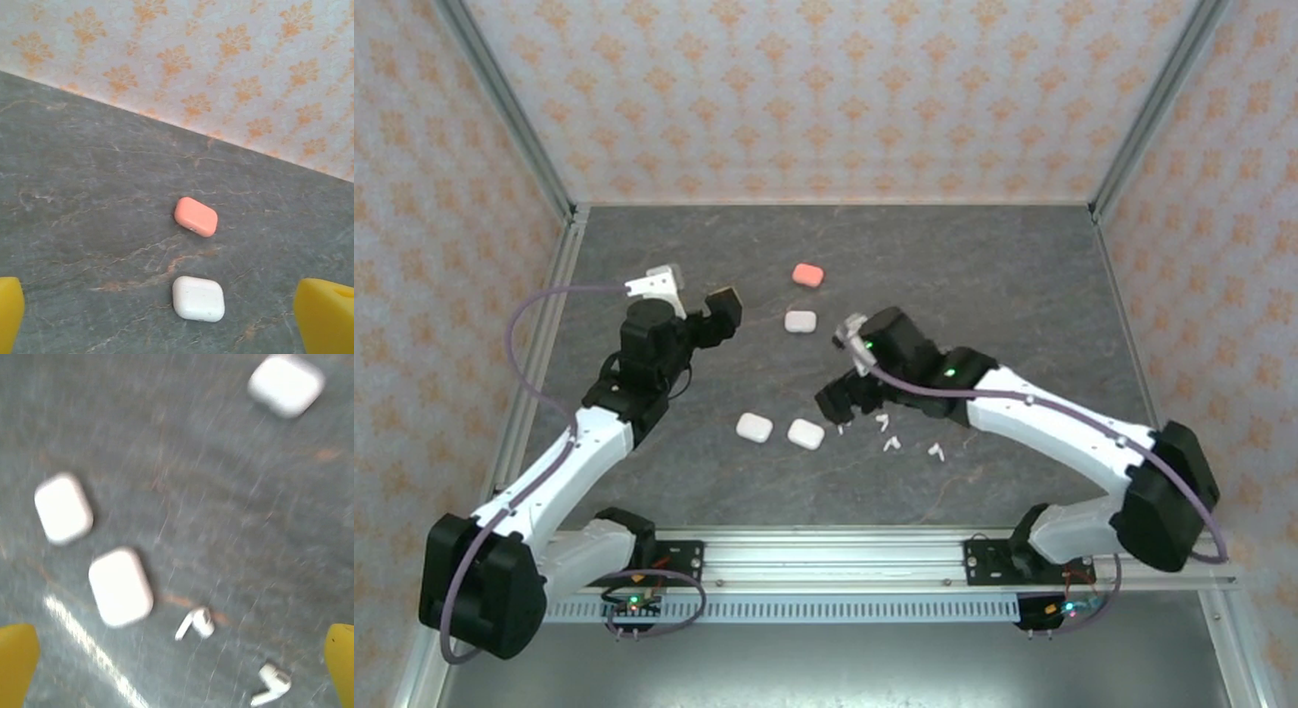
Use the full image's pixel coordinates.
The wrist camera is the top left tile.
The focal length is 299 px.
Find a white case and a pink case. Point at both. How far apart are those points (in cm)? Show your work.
White case: pixel (197, 299), depth: about 31.6 cm
Pink case: pixel (195, 216), depth: about 39.0 cm
Difference in the image plane: about 8.1 cm
Depth difference = 39.0 - 31.6 = 7.4 cm
Distance = sqrt(difference in the image plane^2 + depth difference^2) = sqrt(8.1^2 + 7.4^2) = 11.0 cm
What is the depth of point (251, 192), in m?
0.505
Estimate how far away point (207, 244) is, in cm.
39.4
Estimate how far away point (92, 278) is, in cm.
30.6
